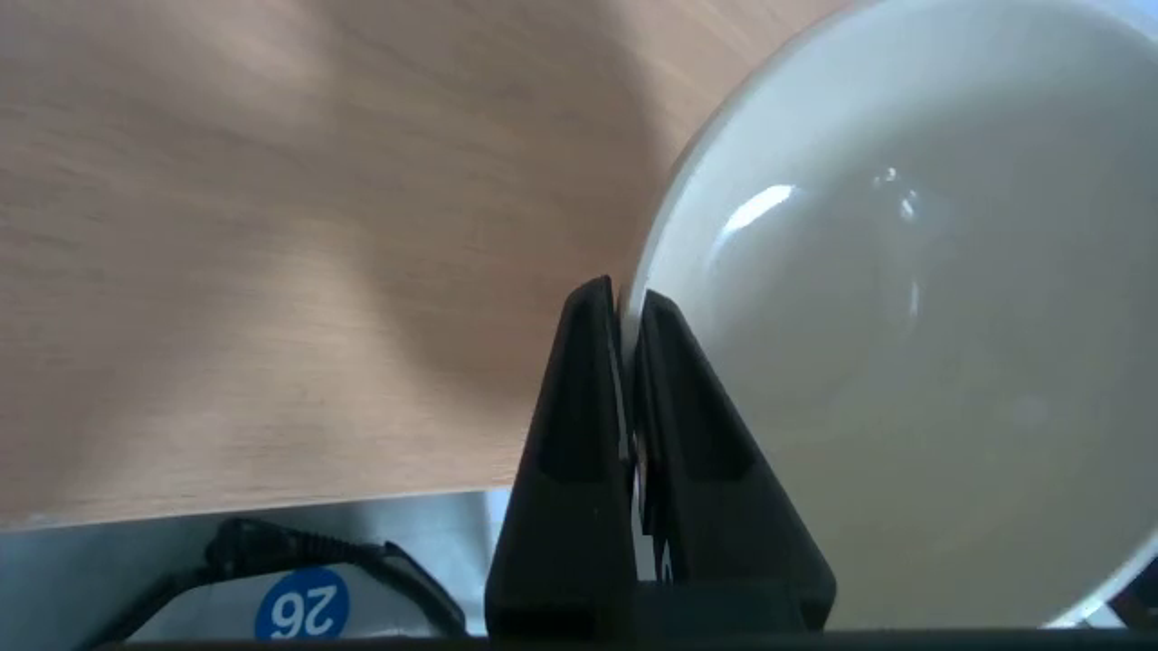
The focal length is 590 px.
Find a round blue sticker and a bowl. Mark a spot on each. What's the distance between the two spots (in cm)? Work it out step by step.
Round blue sticker: at (303, 613), depth ≈ 58.2 cm
Bowl: at (901, 246), depth ≈ 15.0 cm
Offset in the image plane ≈ 47.0 cm
Depth offset = 58.2 - 15.0 = 43.2 cm
Straight-line distance = √(offset in the image plane² + depth offset²) = √(47.0² + 43.2²) = 63.8 cm
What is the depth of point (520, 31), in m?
0.158
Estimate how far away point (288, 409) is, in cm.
11.4
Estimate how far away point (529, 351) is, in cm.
15.6
